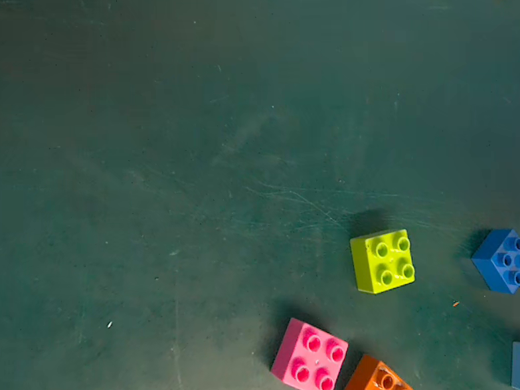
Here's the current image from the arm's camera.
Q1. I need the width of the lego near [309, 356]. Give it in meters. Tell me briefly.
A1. To grasp the lego near [309, 356], the gripper must open about 0.036 meters.

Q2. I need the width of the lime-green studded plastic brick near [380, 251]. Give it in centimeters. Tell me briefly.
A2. The lime-green studded plastic brick near [380, 251] measures 3.6 centimeters across.

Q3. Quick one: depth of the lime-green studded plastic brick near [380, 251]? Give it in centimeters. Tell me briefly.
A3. The distance from the camera to the lime-green studded plastic brick near [380, 251] is 27.0 centimeters.

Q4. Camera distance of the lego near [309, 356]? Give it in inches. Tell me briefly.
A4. Along the camera's viewing axis, the lego near [309, 356] is 9.6 inches out.

